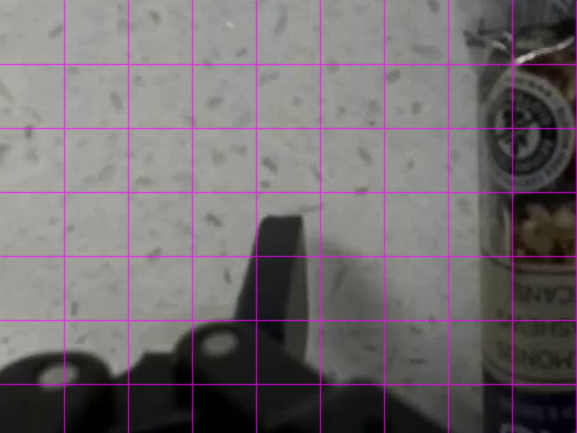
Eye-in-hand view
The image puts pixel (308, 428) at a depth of 92 millimetres.
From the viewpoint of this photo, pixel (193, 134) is 173 millimetres away.
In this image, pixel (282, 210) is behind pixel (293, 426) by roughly 82 millimetres.
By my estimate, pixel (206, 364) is 111 millimetres from the camera.
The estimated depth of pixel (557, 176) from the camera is 148 millimetres.
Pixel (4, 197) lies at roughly 181 millimetres from the camera.
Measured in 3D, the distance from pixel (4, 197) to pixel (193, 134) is 39 millimetres.
